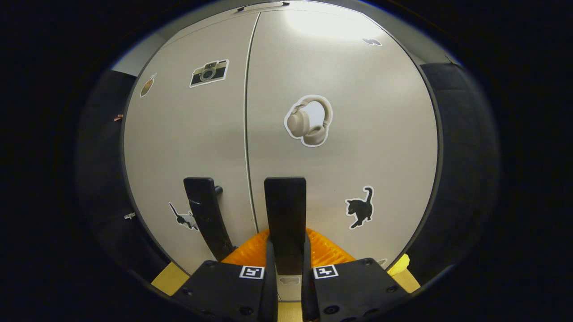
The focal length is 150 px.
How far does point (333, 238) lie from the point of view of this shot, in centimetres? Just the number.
14.8

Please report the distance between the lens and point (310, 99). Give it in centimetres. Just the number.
11.9

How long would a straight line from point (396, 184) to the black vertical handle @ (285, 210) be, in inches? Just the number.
5.3

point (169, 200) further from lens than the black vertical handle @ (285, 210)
Yes.

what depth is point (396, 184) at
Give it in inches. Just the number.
5.3

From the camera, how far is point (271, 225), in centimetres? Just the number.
10.8

